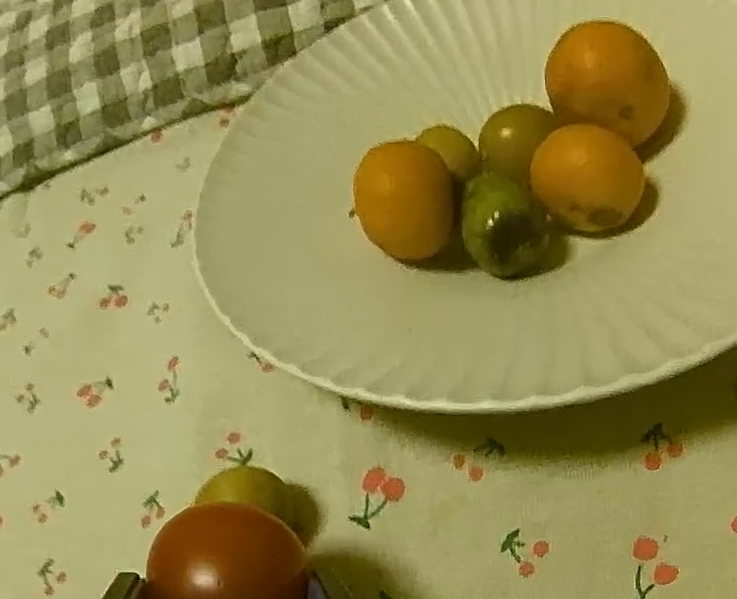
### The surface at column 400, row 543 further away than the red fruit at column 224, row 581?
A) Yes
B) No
A

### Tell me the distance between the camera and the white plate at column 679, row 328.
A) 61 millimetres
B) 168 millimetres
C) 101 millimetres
B

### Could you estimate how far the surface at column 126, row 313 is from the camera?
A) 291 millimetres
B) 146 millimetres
A

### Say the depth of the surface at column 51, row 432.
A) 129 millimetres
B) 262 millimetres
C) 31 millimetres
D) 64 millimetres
B

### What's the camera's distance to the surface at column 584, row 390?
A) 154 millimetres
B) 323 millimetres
A

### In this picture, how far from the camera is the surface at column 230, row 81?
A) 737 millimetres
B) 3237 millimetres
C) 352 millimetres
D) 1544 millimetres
C

